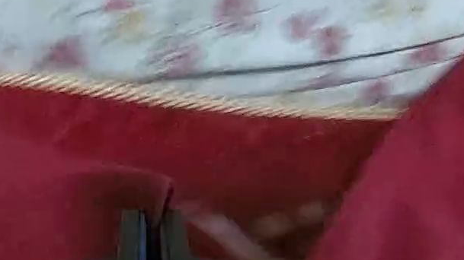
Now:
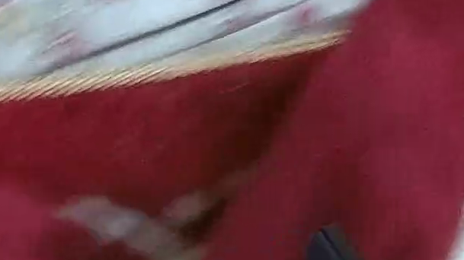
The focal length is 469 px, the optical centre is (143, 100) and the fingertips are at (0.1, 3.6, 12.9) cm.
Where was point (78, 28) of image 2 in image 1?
[193, 48]
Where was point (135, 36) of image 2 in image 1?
[241, 69]
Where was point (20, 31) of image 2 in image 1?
[139, 36]
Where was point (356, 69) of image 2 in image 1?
[417, 140]
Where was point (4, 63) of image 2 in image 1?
[114, 61]
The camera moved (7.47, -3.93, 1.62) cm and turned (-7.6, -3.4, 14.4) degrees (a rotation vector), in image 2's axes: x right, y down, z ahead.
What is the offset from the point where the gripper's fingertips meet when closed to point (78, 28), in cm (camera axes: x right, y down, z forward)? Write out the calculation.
In image 1: (193, 48)
Lens distortion: small
Without the rotation = (193, 48) rotated by (7.6, 3.4, -14.4) degrees = (200, -31)
Disparity in x = 200 - 78 = 122 px
Pixels from centre = 200 - 143 = 57 px
Depth = (focal length * move right - pixels from centre * move ahead) / disparity = (469 * 7.47 - 57 * 1.62) / 122 = (3503.43 - 92.34) / 122 = 3411.09 / 122 = 28.0 cm
Right of the camera = (x - centre x) * depth / focal length = (78 - 143) * 28.0 / 469 = -3.9 cm
Down from the camera = (y - centre y) * depth / focal length = (28 - 100) * 28.0 / 469 = -4.3 cm
Offset = (right, down, depth) - fingertips = (-3.9, -4.3, 28.0) - (0.1, 3.6, 12.9) = (-4.0, -7.9, 15.1) cm
Between the fingers? no
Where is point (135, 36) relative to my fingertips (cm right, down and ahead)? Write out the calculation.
In image 1: (241, 69)
Lens distortion: small
Without the rotation = (241, 69) rotated by (7.6, 3.4, -14.4) degrees = (253, -23)
Disparity in x = 253 - 135 = 118 px
Pixels from centre = 253 - 143 = 110 px
Depth = (focal length * move right - pixels from centre * move ahead) / disparity = (469 * 7.47 - 110 * 1.62) / 118 = (3503.43 - 178.2) / 118 = 3325.23 / 118 = 28.2 cm
Right of the camera = (x - centre x) * depth / focal length = (135 - 143) * 28.2 / 469 = -0.5 cm
Down from the camera = (y - centre y) * depth / focal length = (36 - 100) * 28.2 / 469 = -3.8 cm
Offset = (right, down, depth) - fingertips = (-0.5, -3.8, 28.2) - (0.1, 3.6, 12.9) = (-0.6, -7.4, 15.3) cm
Between the fingers? no
